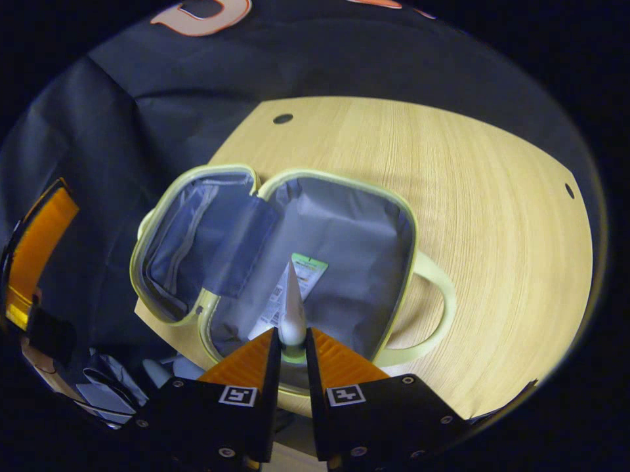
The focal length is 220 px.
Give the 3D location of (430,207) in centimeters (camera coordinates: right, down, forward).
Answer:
(19.4, -5.4, 31.1)

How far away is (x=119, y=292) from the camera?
48.1 cm

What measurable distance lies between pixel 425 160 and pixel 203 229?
44.2 centimetres

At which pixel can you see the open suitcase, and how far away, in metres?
(392, 216), 0.265 metres

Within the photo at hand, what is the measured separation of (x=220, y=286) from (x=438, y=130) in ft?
1.837

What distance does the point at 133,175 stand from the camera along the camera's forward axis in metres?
0.503

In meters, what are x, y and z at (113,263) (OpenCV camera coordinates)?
(-0.687, 0.103, 0.472)

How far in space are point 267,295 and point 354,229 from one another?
156mm

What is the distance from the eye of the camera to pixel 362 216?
0.954ft

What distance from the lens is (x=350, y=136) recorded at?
0.407 meters

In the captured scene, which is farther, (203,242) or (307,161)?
(307,161)

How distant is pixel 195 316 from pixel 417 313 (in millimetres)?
295

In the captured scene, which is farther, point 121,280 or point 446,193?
point 121,280

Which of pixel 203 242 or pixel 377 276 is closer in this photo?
pixel 377 276

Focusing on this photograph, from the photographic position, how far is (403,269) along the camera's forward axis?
0.248 metres

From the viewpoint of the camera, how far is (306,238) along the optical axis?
30.2 cm

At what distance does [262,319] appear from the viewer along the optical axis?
9.78 inches

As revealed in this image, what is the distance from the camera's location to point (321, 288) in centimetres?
26.1
